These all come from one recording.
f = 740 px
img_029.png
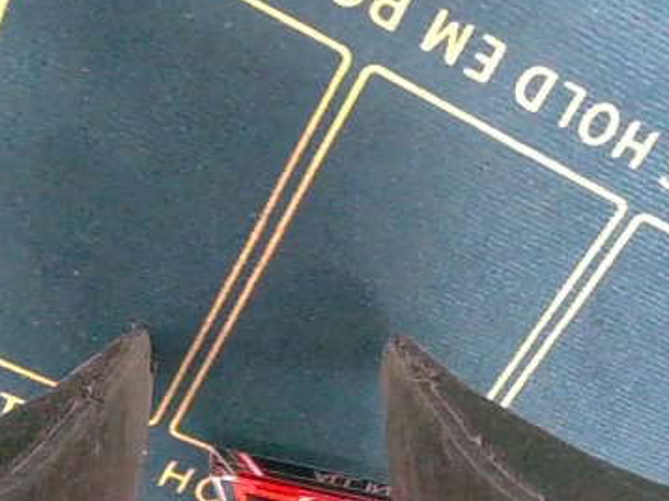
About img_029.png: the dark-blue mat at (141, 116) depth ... 13.3 centimetres
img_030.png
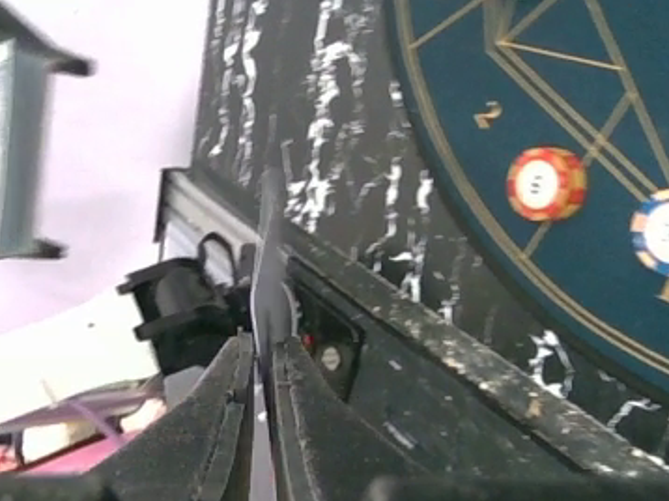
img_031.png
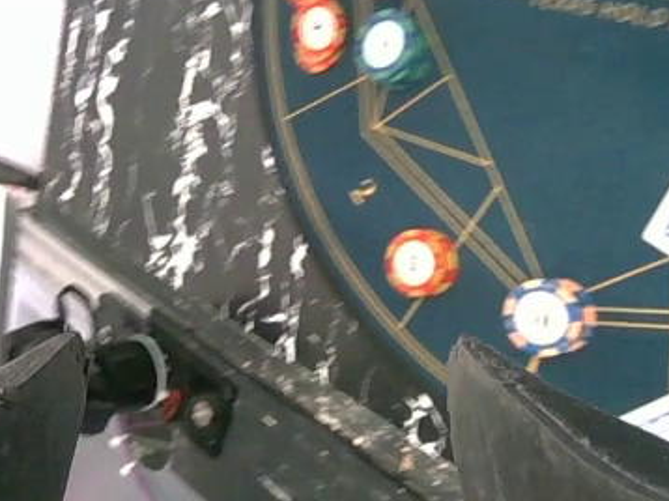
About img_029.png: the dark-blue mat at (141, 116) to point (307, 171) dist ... 3.3 centimetres
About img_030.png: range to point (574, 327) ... 41.2 centimetres
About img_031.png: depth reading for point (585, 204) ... 38.9 centimetres
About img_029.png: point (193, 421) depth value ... 15.8 centimetres
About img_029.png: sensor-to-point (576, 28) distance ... 13.7 centimetres
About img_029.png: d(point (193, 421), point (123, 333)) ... 2.5 centimetres
